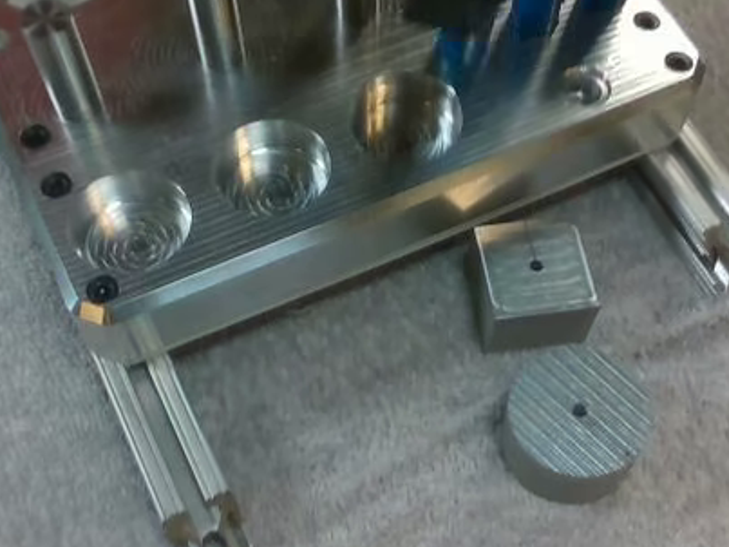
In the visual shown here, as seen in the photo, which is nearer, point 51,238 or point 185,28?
point 51,238

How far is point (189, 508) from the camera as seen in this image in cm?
36.4

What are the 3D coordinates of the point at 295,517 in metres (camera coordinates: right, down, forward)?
(-0.024, 0.085, 0.383)

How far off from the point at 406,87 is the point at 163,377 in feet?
0.447

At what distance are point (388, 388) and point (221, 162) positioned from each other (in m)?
0.102

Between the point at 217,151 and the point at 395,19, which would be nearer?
the point at 217,151

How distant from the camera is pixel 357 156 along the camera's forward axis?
1.287 feet

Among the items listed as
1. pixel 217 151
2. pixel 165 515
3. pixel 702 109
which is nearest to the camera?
pixel 165 515

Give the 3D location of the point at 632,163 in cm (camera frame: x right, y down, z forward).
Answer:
(10.8, -4.4, 44.6)

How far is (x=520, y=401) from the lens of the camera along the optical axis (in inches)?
14.72

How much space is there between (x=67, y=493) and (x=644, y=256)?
0.776 feet

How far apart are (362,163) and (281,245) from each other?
1.66 inches

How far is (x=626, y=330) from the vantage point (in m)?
0.419

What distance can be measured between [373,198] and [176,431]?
0.105 metres

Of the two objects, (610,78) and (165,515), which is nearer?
(165,515)

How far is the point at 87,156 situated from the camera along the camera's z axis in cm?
39.2

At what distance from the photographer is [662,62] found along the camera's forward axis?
0.412 metres

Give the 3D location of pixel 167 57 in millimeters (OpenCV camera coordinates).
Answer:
(-72, -79, 414)

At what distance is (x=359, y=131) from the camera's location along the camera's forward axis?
399mm

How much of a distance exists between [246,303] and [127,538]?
0.091 m

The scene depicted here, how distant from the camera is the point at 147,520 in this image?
382 mm

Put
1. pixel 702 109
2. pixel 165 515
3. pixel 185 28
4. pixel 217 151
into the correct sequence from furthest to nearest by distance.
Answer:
pixel 702 109 → pixel 185 28 → pixel 217 151 → pixel 165 515

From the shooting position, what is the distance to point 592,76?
1.338ft
